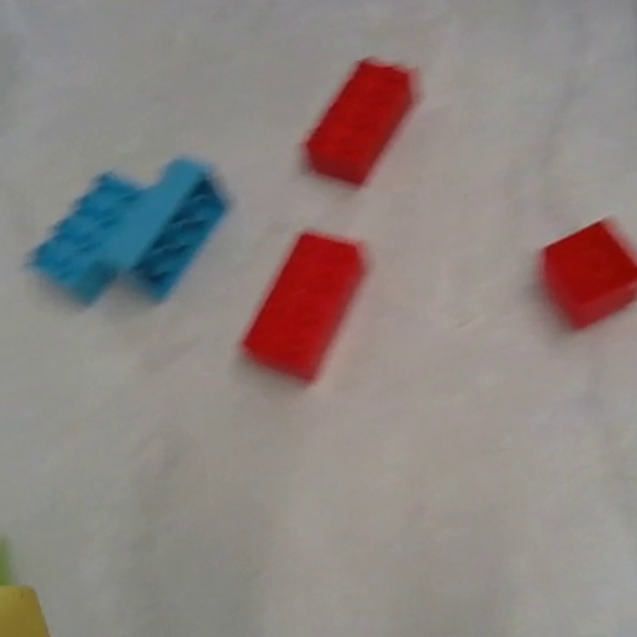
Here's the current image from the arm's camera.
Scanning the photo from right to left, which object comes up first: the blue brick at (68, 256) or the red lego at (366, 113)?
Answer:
The red lego
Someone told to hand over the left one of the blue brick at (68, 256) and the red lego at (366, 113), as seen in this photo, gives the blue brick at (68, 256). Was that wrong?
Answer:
No
